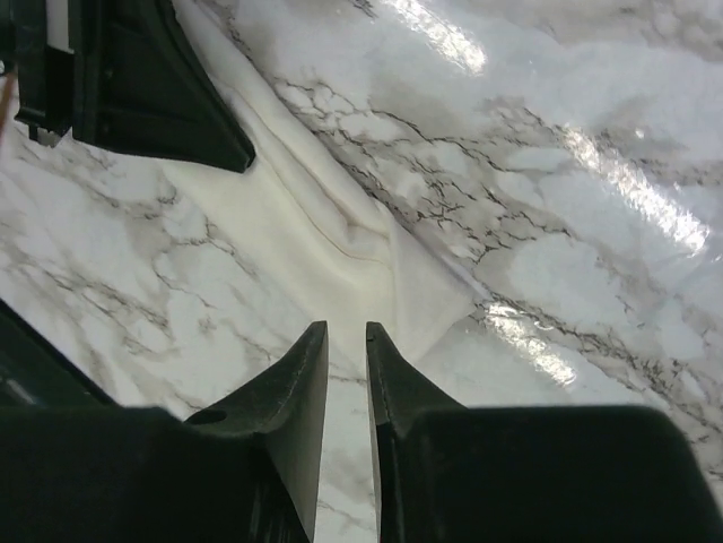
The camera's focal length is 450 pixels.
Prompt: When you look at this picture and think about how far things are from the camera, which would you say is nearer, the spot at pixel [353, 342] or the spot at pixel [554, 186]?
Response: The spot at pixel [554, 186] is closer.

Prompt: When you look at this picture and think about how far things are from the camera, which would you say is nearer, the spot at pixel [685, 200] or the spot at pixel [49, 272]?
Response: The spot at pixel [685, 200] is closer.

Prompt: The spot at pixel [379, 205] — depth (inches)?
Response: About 10 inches from the camera.

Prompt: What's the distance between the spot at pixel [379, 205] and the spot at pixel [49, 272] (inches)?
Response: Just about 12 inches.

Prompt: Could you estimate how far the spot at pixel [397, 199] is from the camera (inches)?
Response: The camera is 10 inches from the spot at pixel [397, 199].

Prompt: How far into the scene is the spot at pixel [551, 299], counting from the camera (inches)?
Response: It's 10 inches away.

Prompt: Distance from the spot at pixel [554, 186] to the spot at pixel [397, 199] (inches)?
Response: Roughly 3 inches.

